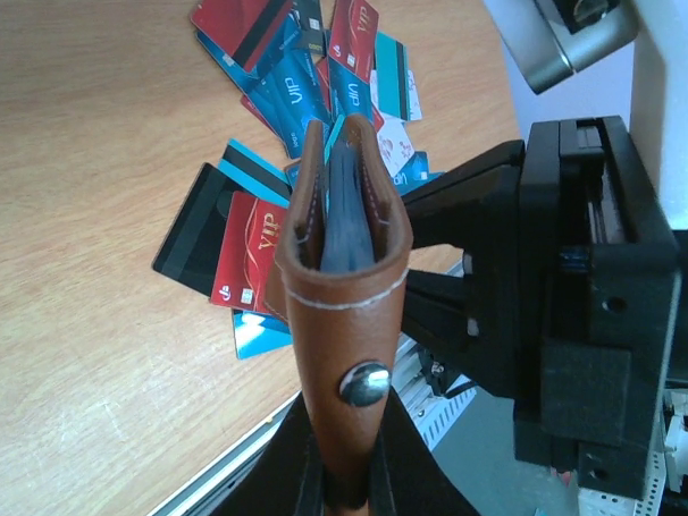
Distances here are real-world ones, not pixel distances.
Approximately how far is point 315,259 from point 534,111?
2.332 feet

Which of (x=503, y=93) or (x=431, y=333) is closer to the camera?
(x=431, y=333)

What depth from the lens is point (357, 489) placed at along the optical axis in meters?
0.07

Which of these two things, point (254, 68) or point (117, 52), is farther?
point (254, 68)

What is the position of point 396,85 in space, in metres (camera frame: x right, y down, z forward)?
(0.055, -0.180, 0.459)

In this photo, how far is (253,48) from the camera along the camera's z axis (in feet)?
1.10

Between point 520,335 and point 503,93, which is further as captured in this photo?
point 503,93

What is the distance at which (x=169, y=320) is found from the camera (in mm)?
295

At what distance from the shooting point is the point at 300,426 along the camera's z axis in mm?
73

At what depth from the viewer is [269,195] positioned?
349mm

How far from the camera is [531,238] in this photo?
101mm

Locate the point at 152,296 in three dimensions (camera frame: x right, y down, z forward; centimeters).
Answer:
(-12.4, 2.5, 28.7)

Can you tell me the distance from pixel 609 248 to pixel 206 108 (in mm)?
297

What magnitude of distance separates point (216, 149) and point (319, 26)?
0.16m

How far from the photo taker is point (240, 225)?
1.082 feet

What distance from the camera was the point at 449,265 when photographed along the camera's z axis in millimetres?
529

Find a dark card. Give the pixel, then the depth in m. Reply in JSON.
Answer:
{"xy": [193, 234], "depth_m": 0.306}

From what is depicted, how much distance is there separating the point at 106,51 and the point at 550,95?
1.967 ft
